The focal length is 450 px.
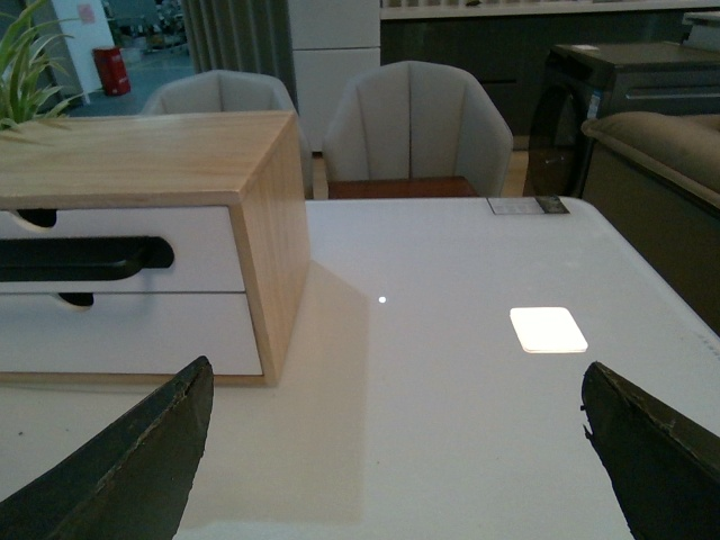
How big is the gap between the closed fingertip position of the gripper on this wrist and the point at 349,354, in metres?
0.41

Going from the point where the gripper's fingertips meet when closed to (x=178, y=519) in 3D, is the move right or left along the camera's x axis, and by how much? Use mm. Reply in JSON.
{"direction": "left", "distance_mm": 43}

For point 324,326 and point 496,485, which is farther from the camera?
point 324,326

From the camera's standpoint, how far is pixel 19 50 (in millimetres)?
628

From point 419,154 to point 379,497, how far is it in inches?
39.61

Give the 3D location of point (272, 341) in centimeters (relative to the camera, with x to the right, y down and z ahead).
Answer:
(-8.3, 6.3, 42.8)

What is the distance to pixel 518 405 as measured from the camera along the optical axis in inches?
17.47

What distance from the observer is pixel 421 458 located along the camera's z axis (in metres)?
0.40

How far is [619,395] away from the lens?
8.6cm

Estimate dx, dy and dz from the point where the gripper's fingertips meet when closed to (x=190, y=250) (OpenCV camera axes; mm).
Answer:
(-145, -43, 261)

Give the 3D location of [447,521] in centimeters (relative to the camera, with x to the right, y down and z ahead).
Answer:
(6.8, 19.3, 34.9)

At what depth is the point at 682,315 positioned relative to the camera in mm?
558

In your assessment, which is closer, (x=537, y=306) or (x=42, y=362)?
(x=42, y=362)

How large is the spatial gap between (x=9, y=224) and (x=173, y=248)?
0.444 ft

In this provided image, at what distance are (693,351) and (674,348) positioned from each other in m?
0.02

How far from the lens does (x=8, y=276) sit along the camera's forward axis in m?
0.35

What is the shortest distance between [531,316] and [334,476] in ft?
1.05

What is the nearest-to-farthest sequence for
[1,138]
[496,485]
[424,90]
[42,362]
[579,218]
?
[496,485], [42,362], [1,138], [579,218], [424,90]

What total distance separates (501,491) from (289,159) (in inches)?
15.60

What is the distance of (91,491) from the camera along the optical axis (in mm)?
62

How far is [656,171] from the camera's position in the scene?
48.56 inches

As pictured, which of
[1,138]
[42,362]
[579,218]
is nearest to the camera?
[42,362]

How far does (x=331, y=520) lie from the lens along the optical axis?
1.154 feet

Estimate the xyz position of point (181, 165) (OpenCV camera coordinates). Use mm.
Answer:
(-155, -95, 387)

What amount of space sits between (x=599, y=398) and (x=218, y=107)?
4.210ft

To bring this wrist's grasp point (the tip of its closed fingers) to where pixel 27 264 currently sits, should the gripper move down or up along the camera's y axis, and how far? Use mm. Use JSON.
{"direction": "up", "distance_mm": 31}

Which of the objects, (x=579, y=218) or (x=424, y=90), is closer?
(x=579, y=218)
